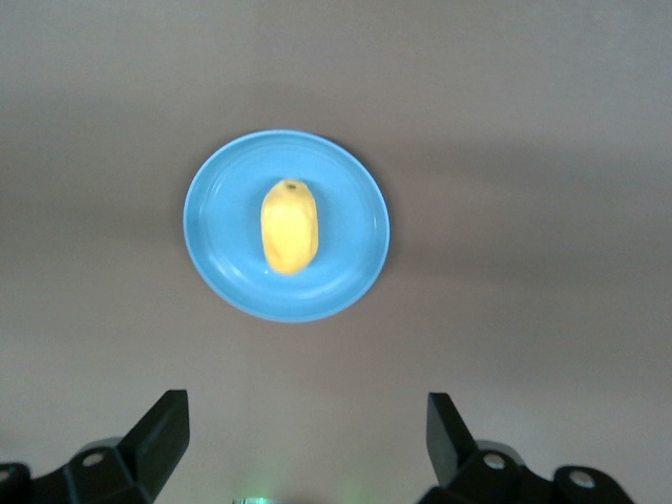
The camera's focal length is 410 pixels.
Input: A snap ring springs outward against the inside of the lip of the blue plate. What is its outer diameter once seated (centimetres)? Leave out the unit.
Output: 19.0
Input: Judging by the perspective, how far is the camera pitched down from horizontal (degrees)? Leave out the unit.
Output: 65
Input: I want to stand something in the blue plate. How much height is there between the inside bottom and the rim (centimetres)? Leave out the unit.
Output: 1.8
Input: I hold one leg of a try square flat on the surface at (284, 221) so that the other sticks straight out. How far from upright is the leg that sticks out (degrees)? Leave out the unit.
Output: 7
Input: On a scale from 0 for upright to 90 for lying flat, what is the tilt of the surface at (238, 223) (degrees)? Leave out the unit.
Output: 84
